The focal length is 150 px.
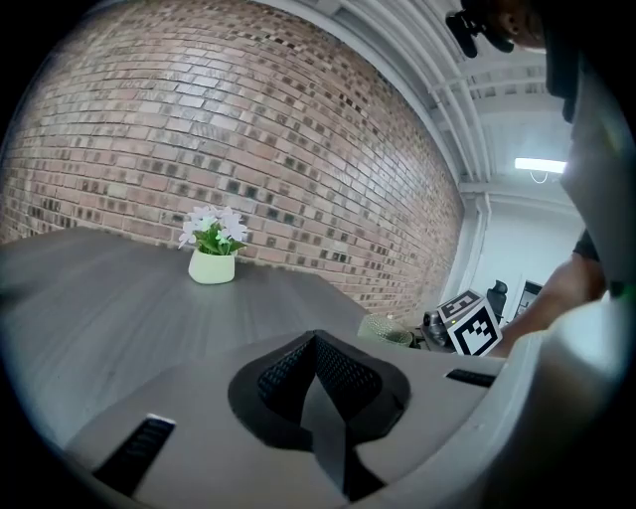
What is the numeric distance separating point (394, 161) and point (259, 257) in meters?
1.101

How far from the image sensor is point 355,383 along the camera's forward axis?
6.3cm

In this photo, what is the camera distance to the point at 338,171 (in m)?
0.735

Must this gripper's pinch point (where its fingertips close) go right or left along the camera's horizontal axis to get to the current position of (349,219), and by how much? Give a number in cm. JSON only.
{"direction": "right", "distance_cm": 16.8}

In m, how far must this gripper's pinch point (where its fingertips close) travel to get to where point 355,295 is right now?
0.978

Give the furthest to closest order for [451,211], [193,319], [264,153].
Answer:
1. [451,211]
2. [264,153]
3. [193,319]

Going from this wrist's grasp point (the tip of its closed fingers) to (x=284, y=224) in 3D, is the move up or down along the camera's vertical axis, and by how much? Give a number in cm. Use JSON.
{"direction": "up", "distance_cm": 18.4}

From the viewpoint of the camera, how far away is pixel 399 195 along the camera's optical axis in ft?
3.382

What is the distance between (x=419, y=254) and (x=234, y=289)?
5.447 ft

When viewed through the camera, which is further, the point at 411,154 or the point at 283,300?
the point at 411,154

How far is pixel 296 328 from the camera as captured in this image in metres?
0.297

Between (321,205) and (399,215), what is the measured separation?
0.716 meters

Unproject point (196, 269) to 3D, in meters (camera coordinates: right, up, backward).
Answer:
(-0.312, -0.044, -0.320)

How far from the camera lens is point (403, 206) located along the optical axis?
1083mm

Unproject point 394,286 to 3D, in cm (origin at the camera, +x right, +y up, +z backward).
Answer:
(69.0, -31.1, -127.2)

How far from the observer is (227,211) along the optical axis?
1.170ft

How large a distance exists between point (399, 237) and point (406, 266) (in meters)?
0.366

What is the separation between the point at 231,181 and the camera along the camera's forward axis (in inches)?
20.39

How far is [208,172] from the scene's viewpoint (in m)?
0.465

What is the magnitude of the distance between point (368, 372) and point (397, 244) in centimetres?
126.2

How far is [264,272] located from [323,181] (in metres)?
0.517

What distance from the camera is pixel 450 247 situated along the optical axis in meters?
2.034

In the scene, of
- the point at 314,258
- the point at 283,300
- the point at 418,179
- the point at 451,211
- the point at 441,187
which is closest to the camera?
the point at 283,300

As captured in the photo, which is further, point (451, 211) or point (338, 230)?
point (451, 211)

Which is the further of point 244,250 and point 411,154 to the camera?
point 411,154

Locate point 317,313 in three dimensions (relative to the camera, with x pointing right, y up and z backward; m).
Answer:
(-0.003, -0.165, -0.389)

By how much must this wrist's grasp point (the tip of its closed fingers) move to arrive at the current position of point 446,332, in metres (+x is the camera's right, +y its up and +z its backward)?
(0.165, -0.054, -0.042)
